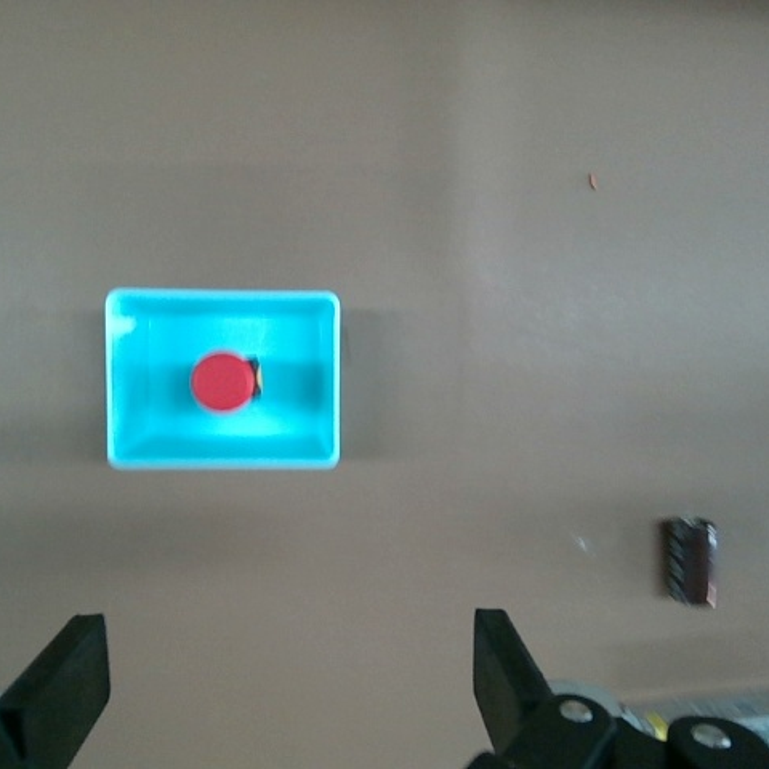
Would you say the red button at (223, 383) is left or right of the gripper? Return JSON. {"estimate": "left"}
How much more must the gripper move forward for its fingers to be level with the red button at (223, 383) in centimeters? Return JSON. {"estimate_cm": 21.7}
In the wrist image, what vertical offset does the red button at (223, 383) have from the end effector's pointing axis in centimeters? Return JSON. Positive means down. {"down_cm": -4.8}
